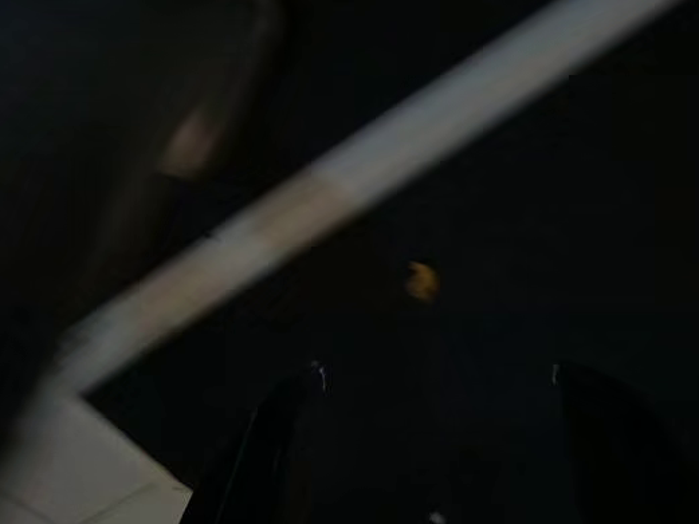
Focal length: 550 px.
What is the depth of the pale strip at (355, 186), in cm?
41.4
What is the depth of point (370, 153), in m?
0.42
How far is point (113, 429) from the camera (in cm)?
46.0
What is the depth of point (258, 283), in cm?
43.9
